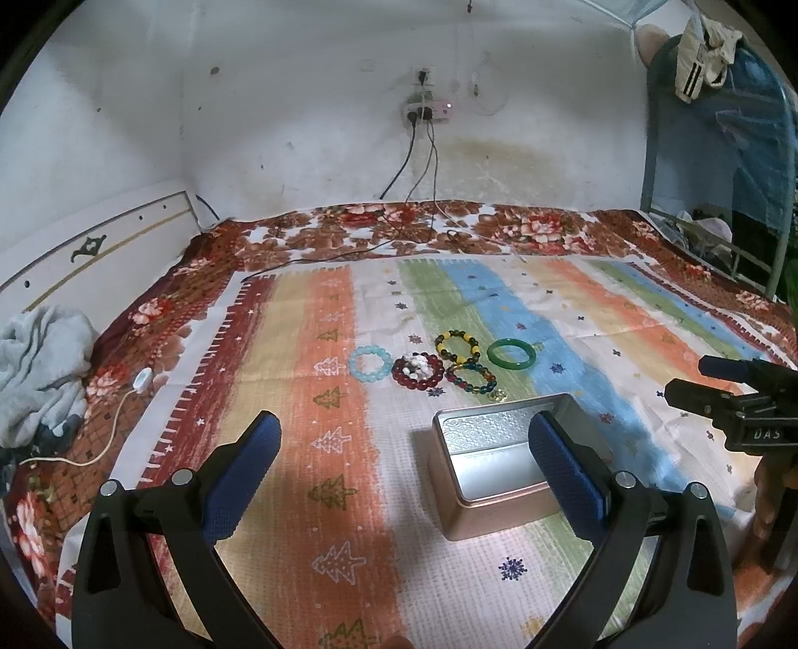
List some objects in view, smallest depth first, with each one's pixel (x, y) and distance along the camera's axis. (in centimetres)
rectangular metal tin: [486, 478], 23.8 cm
multicolored bead bracelet: [423, 371], 41.1 cm
multicolored bead bracelet: [385, 370], 41.2 cm
dark red bead bracelet: [434, 362], 42.5 cm
white power strip: [442, 110], 91.0 cm

